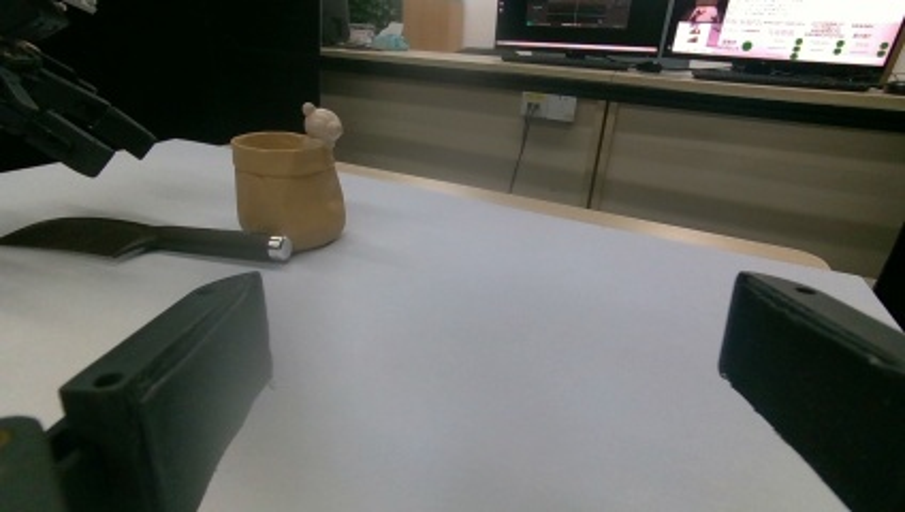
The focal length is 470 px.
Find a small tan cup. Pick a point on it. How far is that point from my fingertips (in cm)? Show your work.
Where the fingertips would meet: at (488, 282), depth ≈ 11.2 cm
Small tan cup: at (291, 205), depth ≈ 33.9 cm
Ahead = object depth - fingertip depth = 33.9 - 11.2 = 22.7 cm
Right of the fingertips ≈ -12.6 cm
Down from the fingertips ≈ -4.3 cm
Distance = sqrt(ahead^2 + right^2 + down^2) = sqrt(22.7^2 + (-12.6)^2 + (-4.3)^2) = 26.3 cm
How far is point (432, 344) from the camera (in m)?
0.26
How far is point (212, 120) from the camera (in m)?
1.16
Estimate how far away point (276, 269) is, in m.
0.33
